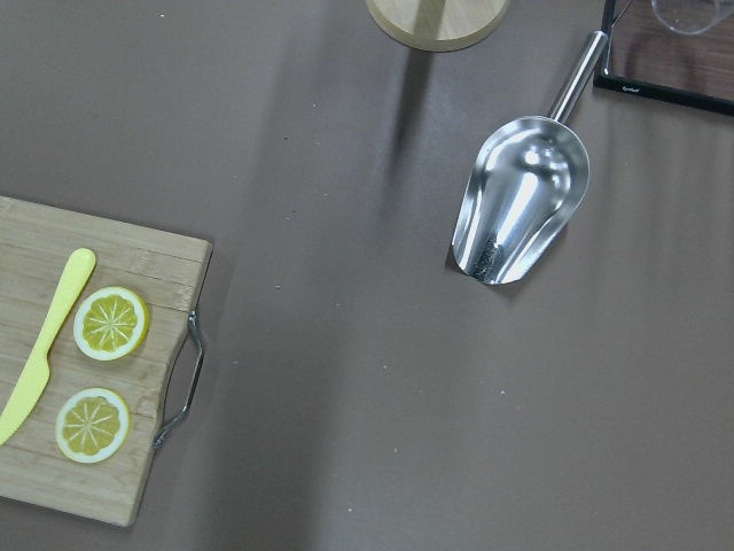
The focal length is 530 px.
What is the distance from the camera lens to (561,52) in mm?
522

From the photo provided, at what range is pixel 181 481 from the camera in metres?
0.436

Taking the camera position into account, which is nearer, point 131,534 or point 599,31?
point 131,534

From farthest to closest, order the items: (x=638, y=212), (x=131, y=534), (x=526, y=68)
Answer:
(x=526, y=68), (x=638, y=212), (x=131, y=534)

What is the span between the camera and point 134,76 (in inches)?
20.32

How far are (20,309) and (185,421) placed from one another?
0.557 ft

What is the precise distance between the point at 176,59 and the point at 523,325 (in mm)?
417

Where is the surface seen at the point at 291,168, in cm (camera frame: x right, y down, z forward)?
(-7.2, -9.9, 49.6)

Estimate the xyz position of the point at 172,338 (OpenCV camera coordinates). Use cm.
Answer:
(-16.4, 5.4, 44.4)

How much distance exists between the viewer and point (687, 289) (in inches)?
18.57

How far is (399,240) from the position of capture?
0.481m

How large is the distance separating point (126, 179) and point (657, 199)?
1.615 feet

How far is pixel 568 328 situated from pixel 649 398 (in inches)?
3.48

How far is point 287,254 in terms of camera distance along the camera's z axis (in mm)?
478

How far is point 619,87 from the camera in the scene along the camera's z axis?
510mm

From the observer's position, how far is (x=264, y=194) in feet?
1.609

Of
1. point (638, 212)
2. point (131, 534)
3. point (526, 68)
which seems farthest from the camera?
point (526, 68)

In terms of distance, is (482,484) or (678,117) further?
(678,117)

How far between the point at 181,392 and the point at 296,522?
0.472ft

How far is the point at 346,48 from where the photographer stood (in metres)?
0.523

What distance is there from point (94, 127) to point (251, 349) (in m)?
0.263

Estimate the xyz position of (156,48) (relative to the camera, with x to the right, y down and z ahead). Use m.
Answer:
(-0.209, -0.222, 0.523)

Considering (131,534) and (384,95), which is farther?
(384,95)
